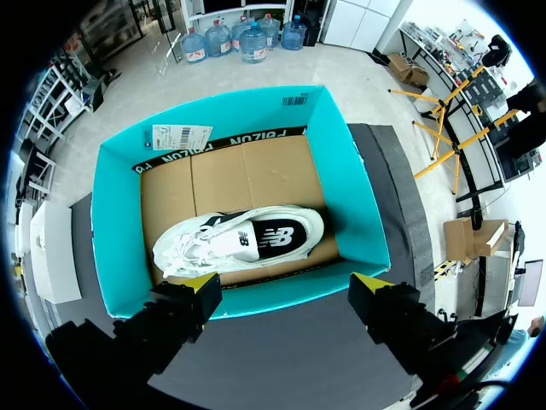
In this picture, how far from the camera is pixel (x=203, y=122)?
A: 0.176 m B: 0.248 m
B
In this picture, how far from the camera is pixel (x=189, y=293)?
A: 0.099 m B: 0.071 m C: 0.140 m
B
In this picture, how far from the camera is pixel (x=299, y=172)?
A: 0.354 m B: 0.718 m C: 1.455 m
A
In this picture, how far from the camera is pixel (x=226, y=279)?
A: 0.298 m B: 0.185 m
A
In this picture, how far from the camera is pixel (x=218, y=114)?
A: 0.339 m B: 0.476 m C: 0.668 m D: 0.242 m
D
